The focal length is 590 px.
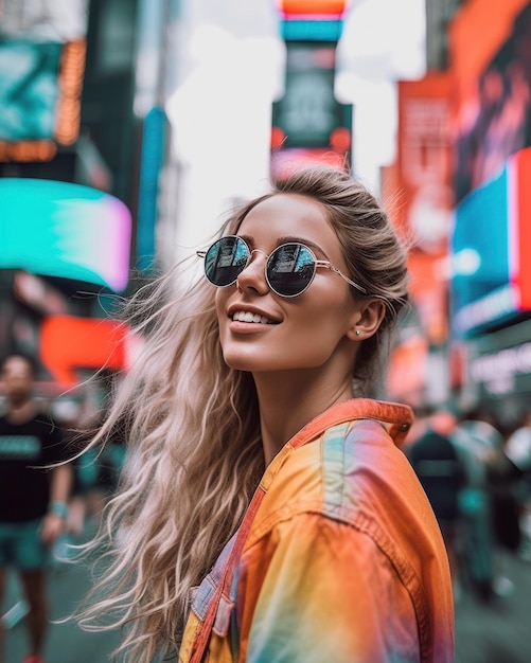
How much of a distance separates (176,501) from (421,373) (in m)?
33.5

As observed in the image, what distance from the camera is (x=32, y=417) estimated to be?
3.94 meters

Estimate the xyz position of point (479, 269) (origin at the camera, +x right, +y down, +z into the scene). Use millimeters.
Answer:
(3397, -984, 9430)

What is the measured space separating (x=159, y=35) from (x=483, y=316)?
26.9 metres

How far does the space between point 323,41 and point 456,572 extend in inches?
366

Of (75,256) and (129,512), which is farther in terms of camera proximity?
(75,256)

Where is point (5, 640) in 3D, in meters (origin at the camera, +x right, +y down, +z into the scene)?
(-1.87, 2.22, 4.27)

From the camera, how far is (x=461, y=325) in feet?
37.9

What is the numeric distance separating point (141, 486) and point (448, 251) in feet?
36.9

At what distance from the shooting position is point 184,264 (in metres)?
1.72

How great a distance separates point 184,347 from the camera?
5.53 feet

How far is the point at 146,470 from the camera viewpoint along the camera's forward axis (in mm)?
1634

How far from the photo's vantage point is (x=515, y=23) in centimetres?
891

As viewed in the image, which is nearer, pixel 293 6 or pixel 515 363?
pixel 293 6

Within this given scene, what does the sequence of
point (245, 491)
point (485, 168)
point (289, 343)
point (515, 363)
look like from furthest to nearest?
point (515, 363) > point (485, 168) > point (245, 491) > point (289, 343)

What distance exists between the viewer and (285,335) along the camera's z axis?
124cm

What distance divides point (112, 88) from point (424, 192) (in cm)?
1187

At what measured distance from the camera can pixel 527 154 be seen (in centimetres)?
741

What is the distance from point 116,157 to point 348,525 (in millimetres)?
22497

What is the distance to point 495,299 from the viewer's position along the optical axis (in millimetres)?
8773

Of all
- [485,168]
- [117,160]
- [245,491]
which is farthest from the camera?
[117,160]

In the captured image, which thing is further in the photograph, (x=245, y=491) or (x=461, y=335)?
(x=461, y=335)

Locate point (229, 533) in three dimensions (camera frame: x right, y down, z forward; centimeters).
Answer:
(-9, 49, 146)
